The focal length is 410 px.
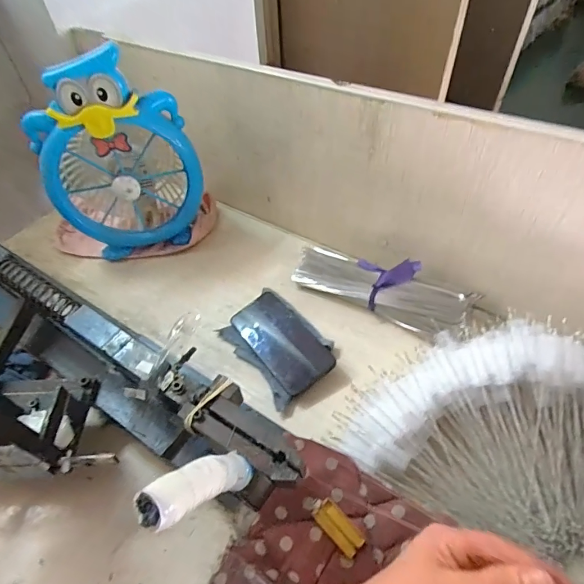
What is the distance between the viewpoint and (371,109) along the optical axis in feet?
1.617

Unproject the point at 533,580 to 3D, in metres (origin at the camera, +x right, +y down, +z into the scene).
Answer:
(0.147, 0.176, 0.245)

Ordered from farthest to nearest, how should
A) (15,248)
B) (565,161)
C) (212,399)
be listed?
(15,248) → (565,161) → (212,399)

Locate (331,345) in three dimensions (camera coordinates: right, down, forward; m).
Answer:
(0.055, 0.075, 0.565)

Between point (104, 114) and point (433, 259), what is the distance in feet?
1.611

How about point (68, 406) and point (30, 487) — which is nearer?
point (68, 406)

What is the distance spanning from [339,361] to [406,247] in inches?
7.71

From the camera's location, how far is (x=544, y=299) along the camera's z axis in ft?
1.724

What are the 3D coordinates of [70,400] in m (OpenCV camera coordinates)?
(-0.240, 0.118, 0.437)

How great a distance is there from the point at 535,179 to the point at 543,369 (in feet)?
0.677

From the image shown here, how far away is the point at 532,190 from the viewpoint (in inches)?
17.69

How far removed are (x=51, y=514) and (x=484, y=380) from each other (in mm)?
509

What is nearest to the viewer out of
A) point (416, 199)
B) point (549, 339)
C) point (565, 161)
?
point (565, 161)

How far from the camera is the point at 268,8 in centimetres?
140.5

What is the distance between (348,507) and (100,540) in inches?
10.70

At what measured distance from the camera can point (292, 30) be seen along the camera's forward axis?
4.810 feet

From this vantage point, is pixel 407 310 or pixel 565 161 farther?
pixel 407 310

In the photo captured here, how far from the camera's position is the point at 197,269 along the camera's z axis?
68.5 cm

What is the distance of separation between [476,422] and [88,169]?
707mm

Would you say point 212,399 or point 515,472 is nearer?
point 212,399

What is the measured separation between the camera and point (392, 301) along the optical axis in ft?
1.855

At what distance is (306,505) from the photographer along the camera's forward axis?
1.286 feet

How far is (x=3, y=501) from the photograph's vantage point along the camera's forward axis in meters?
0.482
